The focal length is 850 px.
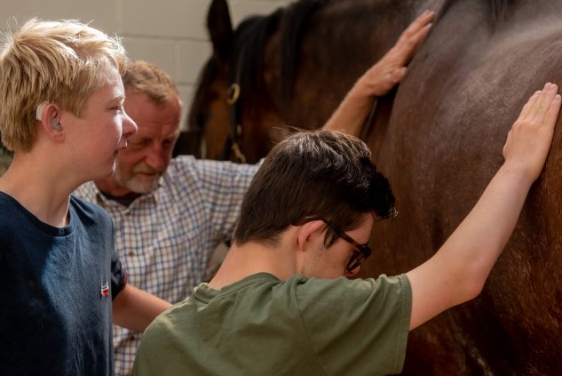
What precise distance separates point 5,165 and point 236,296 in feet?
6.23

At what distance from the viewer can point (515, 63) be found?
1905mm

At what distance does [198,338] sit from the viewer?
131 cm

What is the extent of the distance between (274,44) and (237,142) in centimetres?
37

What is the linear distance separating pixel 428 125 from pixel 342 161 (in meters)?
0.82

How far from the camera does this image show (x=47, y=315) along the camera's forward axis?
1.47 m

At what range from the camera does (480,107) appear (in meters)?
1.90

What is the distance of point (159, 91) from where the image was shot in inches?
89.6

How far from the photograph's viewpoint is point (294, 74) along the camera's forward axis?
296cm

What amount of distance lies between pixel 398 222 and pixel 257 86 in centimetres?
108

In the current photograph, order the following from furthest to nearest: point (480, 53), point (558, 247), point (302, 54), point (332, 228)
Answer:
point (302, 54), point (480, 53), point (558, 247), point (332, 228)

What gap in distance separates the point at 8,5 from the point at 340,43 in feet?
4.02

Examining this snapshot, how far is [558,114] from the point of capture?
63.0 inches

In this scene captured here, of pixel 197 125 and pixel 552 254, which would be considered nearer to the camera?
pixel 552 254

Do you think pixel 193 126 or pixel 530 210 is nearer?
pixel 530 210

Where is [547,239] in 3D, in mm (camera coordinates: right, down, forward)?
(497, 97, 1613)

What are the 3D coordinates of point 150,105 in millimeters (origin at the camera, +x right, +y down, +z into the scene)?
(-348, -220, 2272)

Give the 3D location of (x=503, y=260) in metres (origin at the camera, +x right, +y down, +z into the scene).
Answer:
(0.45, 0.14, 1.73)

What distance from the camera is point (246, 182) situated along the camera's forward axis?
8.16ft

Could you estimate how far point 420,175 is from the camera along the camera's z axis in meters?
2.06

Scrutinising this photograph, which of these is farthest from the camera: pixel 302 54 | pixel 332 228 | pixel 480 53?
pixel 302 54

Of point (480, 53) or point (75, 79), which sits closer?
point (75, 79)

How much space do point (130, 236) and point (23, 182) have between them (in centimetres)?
82
